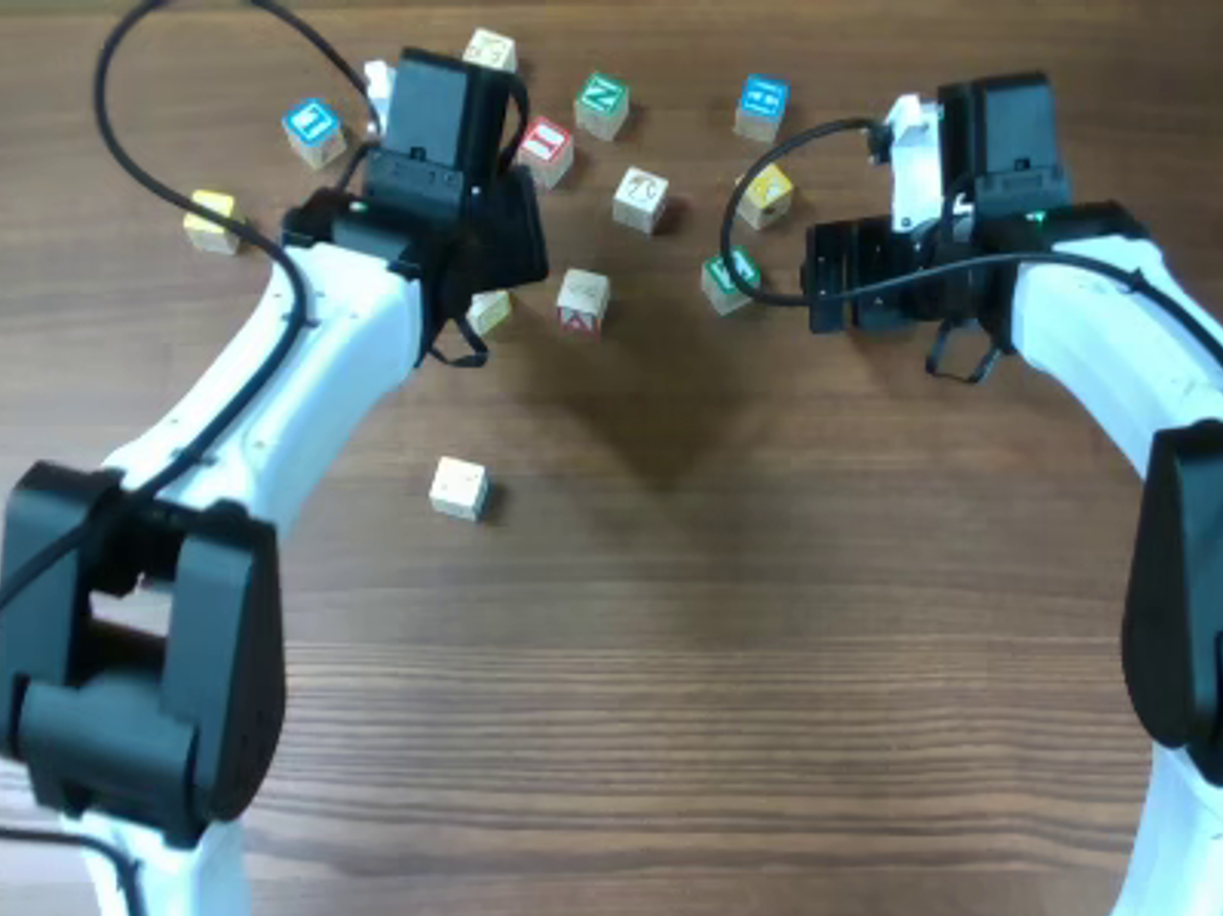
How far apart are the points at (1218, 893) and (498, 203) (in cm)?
51.8
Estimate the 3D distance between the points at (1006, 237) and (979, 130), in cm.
9.4
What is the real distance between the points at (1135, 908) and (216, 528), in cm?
44.9
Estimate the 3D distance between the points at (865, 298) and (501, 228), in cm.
22.7
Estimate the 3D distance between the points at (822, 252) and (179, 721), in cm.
53.1
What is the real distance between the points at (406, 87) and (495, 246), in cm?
15.2
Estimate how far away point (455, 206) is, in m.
0.686
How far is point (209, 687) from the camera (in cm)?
49.0
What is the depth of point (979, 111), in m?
0.739
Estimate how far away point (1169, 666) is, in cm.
52.9
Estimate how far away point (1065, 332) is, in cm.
64.3
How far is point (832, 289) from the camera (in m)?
0.873
